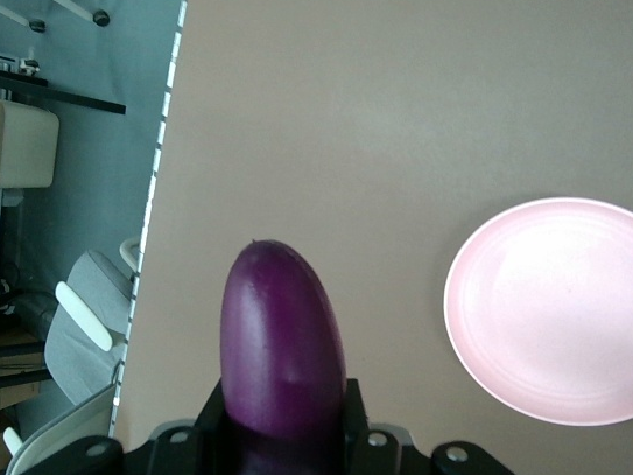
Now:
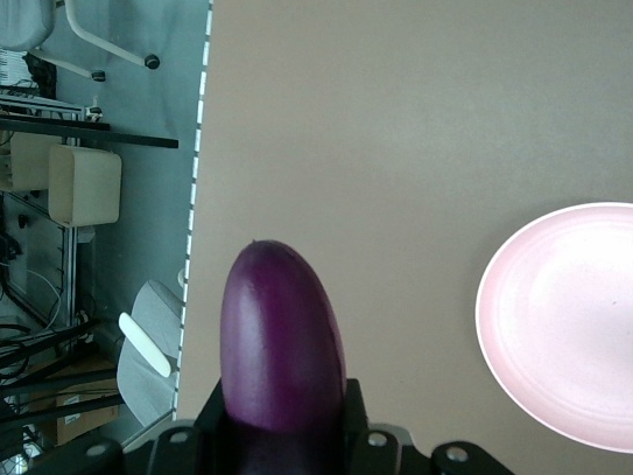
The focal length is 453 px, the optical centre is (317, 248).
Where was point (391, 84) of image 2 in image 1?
[377, 67]
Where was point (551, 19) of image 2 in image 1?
[537, 22]
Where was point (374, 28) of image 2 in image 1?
[365, 9]
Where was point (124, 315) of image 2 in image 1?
[62, 285]
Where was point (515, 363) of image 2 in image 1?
[476, 343]
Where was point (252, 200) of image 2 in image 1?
[222, 171]
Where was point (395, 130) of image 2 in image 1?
[378, 113]
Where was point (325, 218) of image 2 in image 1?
[299, 195]
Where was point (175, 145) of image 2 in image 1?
[122, 110]
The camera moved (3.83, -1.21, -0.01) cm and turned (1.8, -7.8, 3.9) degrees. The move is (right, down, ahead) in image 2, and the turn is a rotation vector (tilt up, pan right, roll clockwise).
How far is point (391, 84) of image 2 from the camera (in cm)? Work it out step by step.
Match in image 1: (377, 67)
Lens distortion: small
Corrected for the turn = (377, 67) rotated by (-1.8, 7.8, -3.9) degrees = (428, 73)
Parallax in x = 428 − 391 = 37 px
Pixels from centre = 428 − 317 = 111 px
Depth = (focal length × move right − pixels from centre × move ahead) / parallax = (453 × 3.83 − 111 × (-0.01)) / 37 = (1734.99 − (-1.11)) / 37 = 1736.1 / 37 = 46.9 cm
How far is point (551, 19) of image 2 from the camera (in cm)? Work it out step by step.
Match in image 1: (537, 22)
Lens distortion: small
Corrected for the turn = (537, 22) rotated by (-1.8, 7.8, -3.9) degrees = (598, 5)
Parallax in x = 598 − 551 = 47 px
Pixels from centre = 598 − 317 = 281 px
Depth = (focal length × move right − pixels from centre × move ahead) / parallax = (453 × 3.83 − 281 × (-0.01)) / 47 = (1734.99 − (-2.81)) / 47 = 1737.8 / 47 = 37.0 cm
